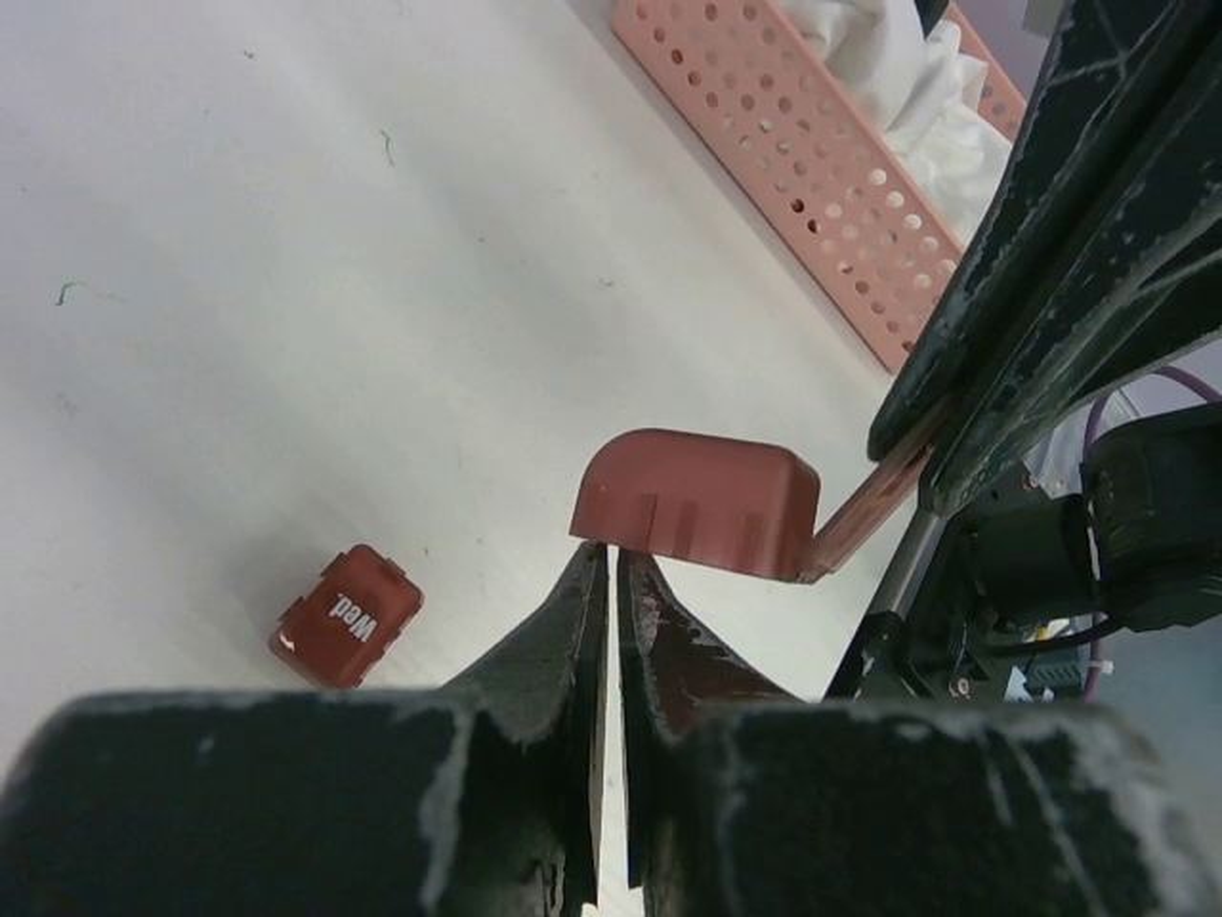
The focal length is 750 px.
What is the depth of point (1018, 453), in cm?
11.5
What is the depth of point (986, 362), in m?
0.102
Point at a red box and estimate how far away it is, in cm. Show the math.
Position in the image: (337, 631)
Endpoints: (302, 673), (390, 563)
Span in the image = √((390 - 302)² + (673 - 563)²) = 141 px
Physical span ≈ 3.9 cm
Distance = focal length × physical span / span in the image = 750 × 3.9 / 141 = 20.7 cm
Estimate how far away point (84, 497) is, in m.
0.210
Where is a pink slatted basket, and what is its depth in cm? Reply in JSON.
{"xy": [732, 62], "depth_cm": 38.6}
